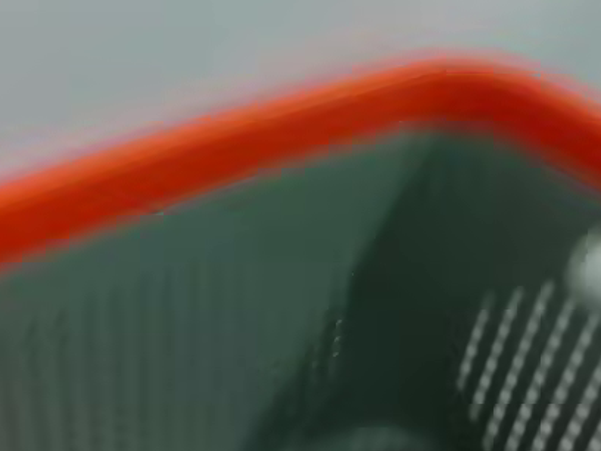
Q1. How far does pixel (433, 434) lie from the point of view of this shot? Use cm.
A1. about 43.0 centimetres

Q2. Verify: pixel (285, 341) has smaller depth from the camera than pixel (307, 127). Yes or no?
A2. no

Q3. Could you check if pixel (142, 288) is closer to the camera than 40 centimetres? Yes or no?
A3. yes

Q4. When you look at this picture and think about how far things are from the camera, which would you say is nearer, pixel (155, 413) or pixel (193, 173)?
A4. pixel (193, 173)

Q5. Depth of pixel (326, 307) from the viewer? Use cm.
A5. about 37.5 centimetres

